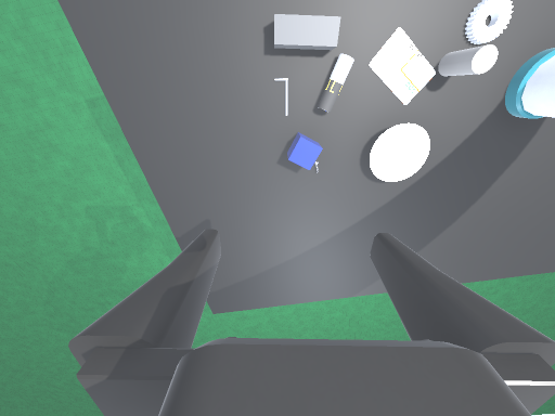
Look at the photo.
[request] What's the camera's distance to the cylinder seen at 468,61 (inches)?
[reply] 10.2 in from the camera.
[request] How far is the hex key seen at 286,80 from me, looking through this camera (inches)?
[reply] It's 12.3 in away.
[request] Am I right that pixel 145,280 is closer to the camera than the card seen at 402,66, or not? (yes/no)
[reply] No
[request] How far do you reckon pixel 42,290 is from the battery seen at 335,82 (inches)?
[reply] approx 96.8 in
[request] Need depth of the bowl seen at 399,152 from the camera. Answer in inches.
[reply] Close to 14.3 in.
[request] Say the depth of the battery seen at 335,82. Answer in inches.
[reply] 11.7 in from the camera.
